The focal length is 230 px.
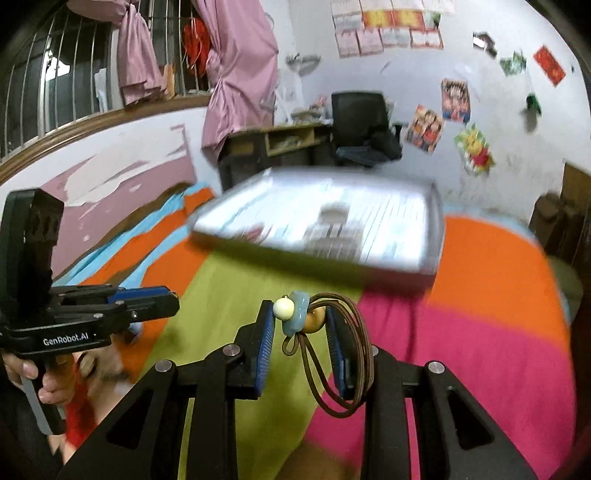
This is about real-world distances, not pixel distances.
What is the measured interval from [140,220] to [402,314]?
1.025 meters

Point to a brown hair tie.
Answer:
(369,357)

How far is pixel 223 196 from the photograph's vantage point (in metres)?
0.389

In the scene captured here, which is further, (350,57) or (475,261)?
(350,57)

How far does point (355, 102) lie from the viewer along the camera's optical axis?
4.982 ft

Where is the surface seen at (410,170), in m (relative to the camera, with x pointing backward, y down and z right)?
(-1.726, -0.686, 0.993)

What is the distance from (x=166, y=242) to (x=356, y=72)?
2.010 metres

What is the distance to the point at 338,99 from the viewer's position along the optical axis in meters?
1.546

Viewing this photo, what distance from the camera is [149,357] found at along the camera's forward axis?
0.701 feet

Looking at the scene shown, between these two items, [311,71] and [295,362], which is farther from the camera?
[311,71]

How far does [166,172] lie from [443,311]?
121.2cm

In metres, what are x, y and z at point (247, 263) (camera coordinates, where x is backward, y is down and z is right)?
(-0.280, 0.017, -0.062)

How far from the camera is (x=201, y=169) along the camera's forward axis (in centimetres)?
115.4

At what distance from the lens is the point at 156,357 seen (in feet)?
0.697

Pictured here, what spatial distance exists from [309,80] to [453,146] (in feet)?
4.719

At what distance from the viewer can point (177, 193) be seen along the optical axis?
3.205 feet

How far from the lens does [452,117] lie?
1.283 metres

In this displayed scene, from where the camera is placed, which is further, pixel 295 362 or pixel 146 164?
pixel 146 164
